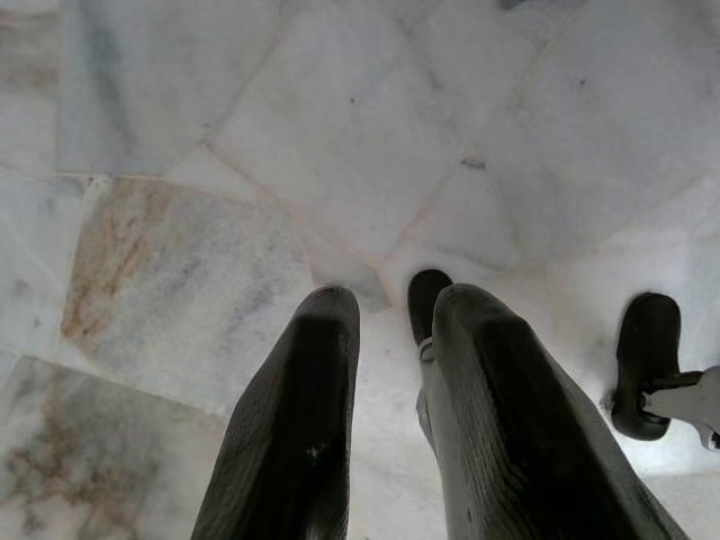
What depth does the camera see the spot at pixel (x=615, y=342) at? ~628 mm
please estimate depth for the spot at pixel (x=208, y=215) ~686 mm
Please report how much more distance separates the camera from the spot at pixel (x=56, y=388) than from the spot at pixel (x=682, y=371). ~109 mm
